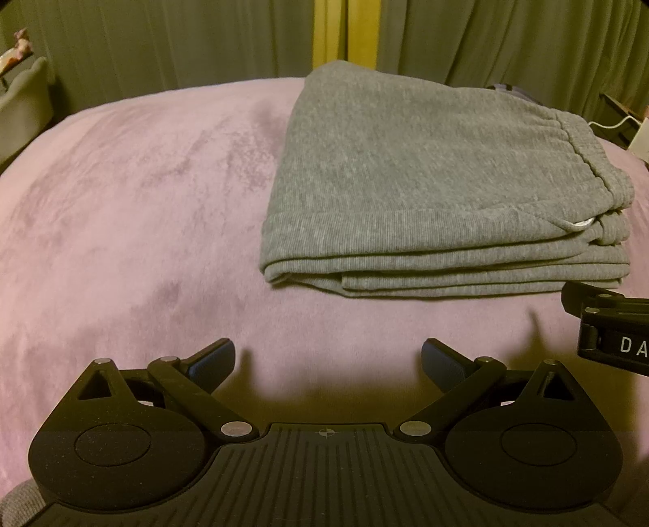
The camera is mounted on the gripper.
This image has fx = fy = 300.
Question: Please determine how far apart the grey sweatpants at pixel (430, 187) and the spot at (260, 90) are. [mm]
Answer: 319 mm.

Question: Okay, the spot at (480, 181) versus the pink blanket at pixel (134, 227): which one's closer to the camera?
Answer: The spot at (480, 181).

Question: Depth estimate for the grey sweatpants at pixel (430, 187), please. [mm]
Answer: 197 mm.

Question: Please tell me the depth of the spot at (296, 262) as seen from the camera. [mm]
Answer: 182 mm.

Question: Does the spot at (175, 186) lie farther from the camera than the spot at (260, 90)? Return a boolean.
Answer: False

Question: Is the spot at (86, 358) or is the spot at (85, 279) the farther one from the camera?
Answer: The spot at (85, 279).

